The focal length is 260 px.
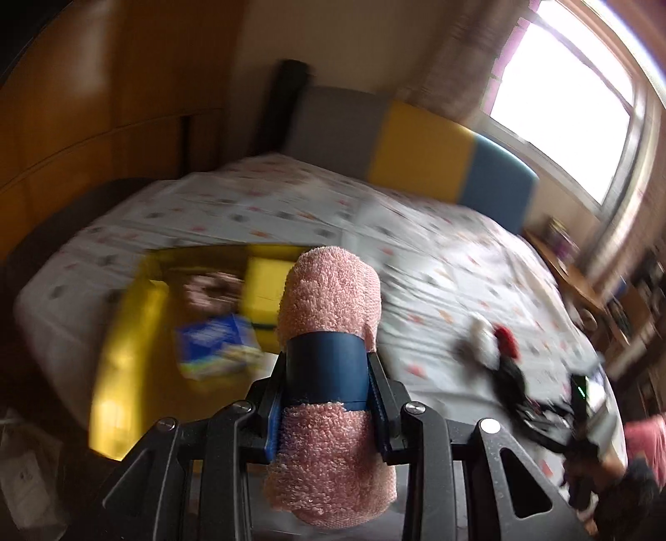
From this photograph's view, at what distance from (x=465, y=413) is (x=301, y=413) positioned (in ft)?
0.943

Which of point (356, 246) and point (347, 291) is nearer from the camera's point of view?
point (347, 291)

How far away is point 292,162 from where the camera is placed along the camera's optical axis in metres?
0.812

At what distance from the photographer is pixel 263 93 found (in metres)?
1.047

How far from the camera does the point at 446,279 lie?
19.39 inches

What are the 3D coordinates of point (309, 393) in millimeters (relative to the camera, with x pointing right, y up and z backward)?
(-6, -36, -84)

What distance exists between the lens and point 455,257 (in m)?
0.600

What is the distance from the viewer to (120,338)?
0.204 metres

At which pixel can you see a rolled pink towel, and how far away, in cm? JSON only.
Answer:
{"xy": [329, 291], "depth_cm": 10.8}

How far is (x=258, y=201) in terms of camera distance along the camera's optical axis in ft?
1.789

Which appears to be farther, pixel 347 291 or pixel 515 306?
pixel 515 306

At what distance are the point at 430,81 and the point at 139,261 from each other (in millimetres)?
1218

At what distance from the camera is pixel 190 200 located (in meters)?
0.508

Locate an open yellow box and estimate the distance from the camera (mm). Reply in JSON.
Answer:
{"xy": [137, 316], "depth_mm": 253}

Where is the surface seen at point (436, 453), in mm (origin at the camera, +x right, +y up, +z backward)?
(29, -43, -53)

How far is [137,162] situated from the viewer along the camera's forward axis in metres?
0.699

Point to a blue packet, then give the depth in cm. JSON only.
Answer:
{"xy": [217, 341], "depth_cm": 23.7}

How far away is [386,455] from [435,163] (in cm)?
107.5

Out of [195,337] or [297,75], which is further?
[297,75]

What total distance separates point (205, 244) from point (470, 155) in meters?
1.025
